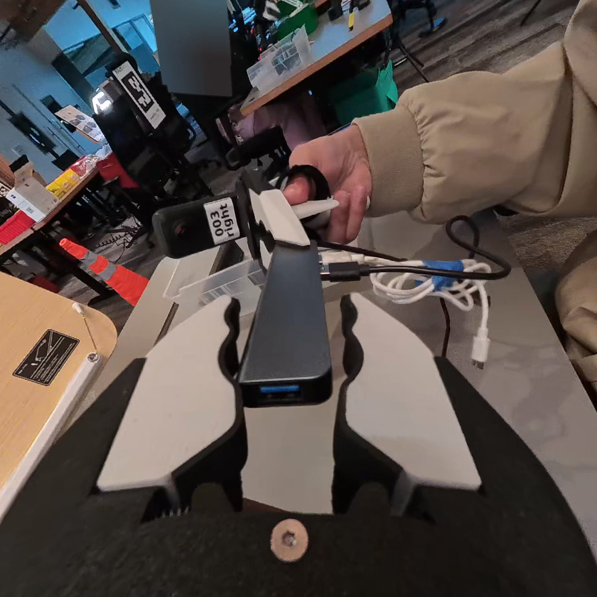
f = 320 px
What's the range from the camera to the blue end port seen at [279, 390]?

8.8 centimetres

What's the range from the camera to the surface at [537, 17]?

224.9 centimetres

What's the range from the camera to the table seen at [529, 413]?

25.0 centimetres

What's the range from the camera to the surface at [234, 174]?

338.5 centimetres

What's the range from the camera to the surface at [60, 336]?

41.3 centimetres

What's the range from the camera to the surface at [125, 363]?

62.1 centimetres

